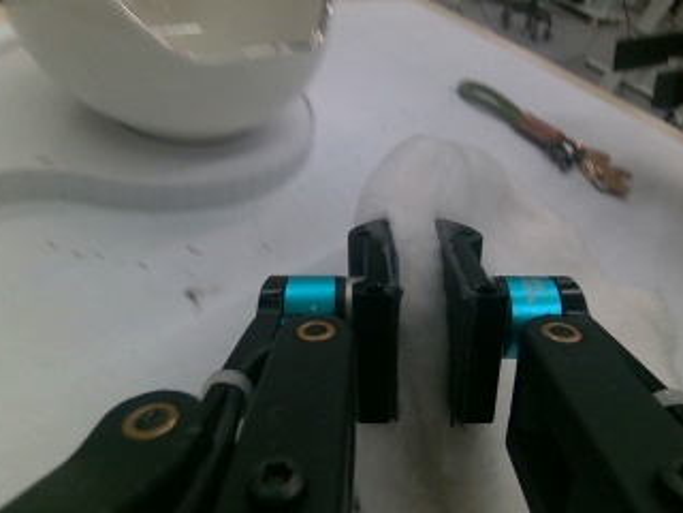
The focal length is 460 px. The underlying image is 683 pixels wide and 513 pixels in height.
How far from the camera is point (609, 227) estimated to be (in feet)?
0.992

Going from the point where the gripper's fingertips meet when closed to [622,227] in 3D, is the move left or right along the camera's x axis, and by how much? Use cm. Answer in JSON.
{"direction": "right", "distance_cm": 17.7}

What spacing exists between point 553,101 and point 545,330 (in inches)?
17.92

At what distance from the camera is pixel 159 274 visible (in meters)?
0.188

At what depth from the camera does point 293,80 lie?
0.690ft

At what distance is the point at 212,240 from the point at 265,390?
157mm

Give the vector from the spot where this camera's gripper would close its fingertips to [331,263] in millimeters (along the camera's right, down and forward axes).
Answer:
(-21, -4, 103)

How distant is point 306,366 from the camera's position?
0.220 ft

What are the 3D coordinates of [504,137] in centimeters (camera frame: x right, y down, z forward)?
(13.1, -9.5, 36.4)

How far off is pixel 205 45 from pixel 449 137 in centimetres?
17.6

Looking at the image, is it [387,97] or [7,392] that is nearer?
[7,392]

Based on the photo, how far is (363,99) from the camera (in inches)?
13.77

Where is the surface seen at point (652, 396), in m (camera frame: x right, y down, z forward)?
(0.040, 0.018, 0.056)

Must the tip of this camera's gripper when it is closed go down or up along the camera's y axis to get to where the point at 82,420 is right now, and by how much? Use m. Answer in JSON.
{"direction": "down", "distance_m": 0.042}

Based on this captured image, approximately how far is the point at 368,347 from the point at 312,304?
0.54 inches

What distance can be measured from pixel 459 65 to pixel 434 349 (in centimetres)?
43.8

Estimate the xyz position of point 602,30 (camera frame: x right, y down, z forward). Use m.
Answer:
(1.913, -1.651, 3.259)

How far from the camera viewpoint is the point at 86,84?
19.2 centimetres

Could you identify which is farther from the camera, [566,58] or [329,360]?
[566,58]

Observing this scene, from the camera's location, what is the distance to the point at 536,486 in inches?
2.76

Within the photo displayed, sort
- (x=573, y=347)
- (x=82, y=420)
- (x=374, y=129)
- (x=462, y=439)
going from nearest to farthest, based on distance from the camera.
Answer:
(x=573, y=347) < (x=462, y=439) < (x=82, y=420) < (x=374, y=129)

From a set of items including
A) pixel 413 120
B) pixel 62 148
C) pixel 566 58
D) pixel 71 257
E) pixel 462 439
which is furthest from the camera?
pixel 566 58

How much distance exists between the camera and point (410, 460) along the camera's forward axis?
9.9cm

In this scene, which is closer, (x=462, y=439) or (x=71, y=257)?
(x=462, y=439)

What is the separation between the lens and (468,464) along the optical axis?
0.316 ft

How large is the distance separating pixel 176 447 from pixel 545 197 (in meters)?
0.308

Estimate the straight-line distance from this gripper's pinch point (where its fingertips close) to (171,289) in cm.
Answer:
11.0
